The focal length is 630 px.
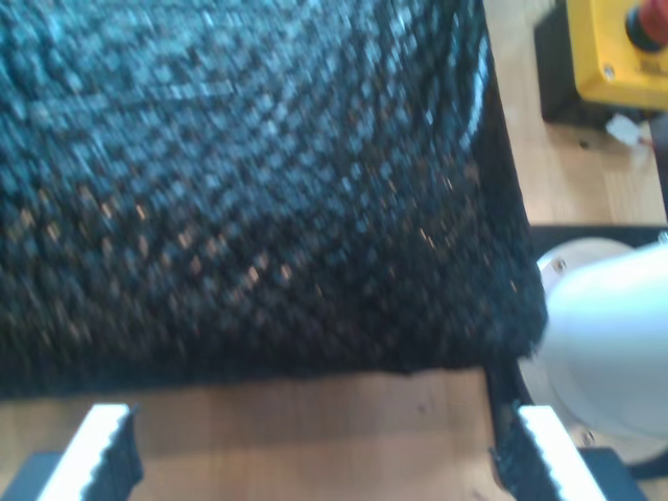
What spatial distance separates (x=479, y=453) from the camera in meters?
0.346

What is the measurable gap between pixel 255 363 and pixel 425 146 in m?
0.113

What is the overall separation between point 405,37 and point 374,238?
0.317 ft

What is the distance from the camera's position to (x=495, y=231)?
0.876 ft

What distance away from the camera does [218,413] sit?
1.026 ft

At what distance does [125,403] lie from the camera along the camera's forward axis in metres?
0.303

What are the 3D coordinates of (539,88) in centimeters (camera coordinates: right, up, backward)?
(13.1, 10.7, -41.2)

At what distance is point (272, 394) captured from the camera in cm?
32.2

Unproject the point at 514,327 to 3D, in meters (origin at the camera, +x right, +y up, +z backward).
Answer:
(0.074, -0.030, -0.263)

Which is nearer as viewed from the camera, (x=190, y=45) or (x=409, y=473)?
(x=190, y=45)

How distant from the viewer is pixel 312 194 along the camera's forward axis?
24.3 cm

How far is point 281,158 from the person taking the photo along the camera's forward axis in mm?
245

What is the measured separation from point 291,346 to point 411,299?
51mm

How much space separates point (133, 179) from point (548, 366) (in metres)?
0.234

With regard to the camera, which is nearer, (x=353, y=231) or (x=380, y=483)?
(x=353, y=231)

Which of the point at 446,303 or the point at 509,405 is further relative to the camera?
the point at 509,405

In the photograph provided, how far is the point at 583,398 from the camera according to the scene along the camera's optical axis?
0.319m

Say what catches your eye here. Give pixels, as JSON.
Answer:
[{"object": "red button", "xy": [655, 21]}]
